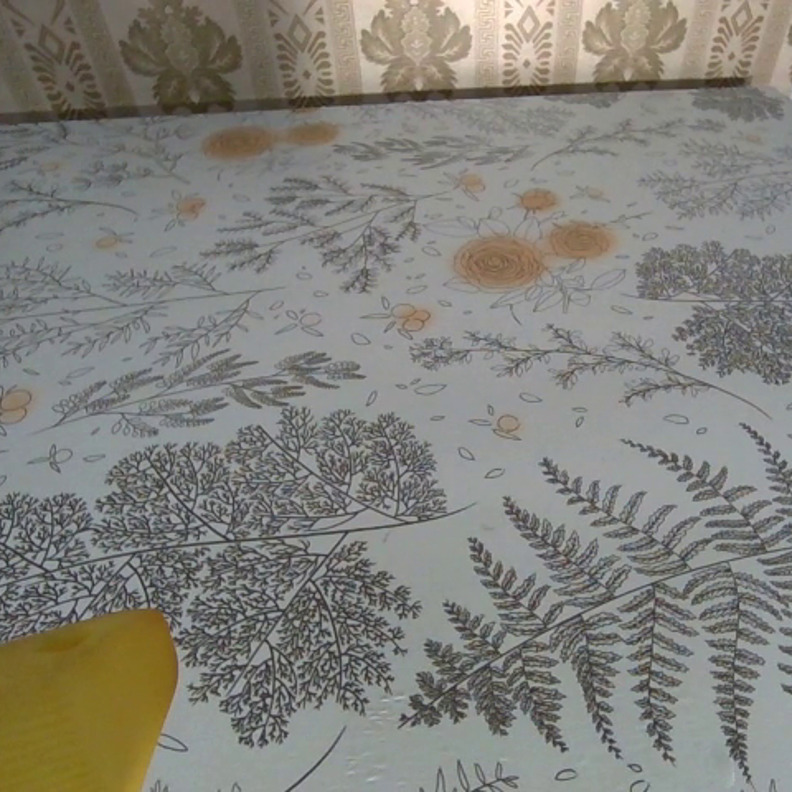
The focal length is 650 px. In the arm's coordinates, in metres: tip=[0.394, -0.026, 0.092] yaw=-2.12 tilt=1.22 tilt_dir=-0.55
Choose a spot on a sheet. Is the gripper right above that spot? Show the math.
Sheet: at (489, 424)
Going straight down, the gripper lands at: (490, 783)
Error right in the picture: about 0.001 m
Error up in the picture: about 0.110 m
Picture right, in the arm's axes = (cos(yaw), sin(yaw)) = (cos(-2.12), sin(-2.12)) = (-0.522, -0.853)
Picture up, in the arm's axes = (-sin(yaw), cos(yaw)) = (0.853, -0.522)
Move = error right * picture right + error up * picture up = 0.001 * (-0.522, -0.853) + 0.110 * (0.853, -0.522) = (0.093, -0.058) m
Target = tip + move = (0.394, -0.026) + (0.093, -0.058) = (0.487, -0.084) m
Distance to move = sqrt(0.093^2 + (-0.058)^2) = 0.110 m
Lined up (within 0.02 m)? 0.110 >= 0.02, so no
